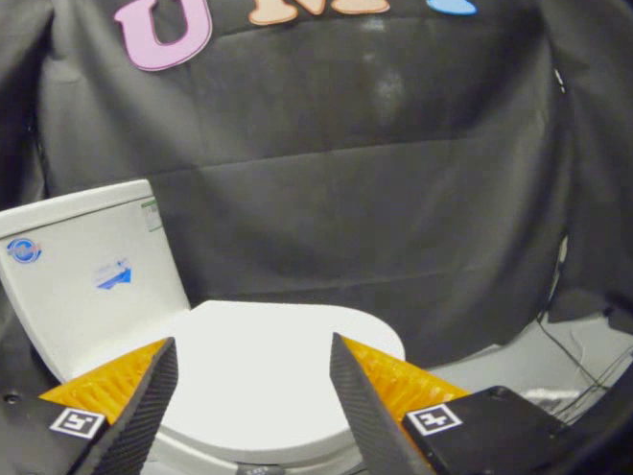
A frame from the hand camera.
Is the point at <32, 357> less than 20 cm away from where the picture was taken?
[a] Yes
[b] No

b

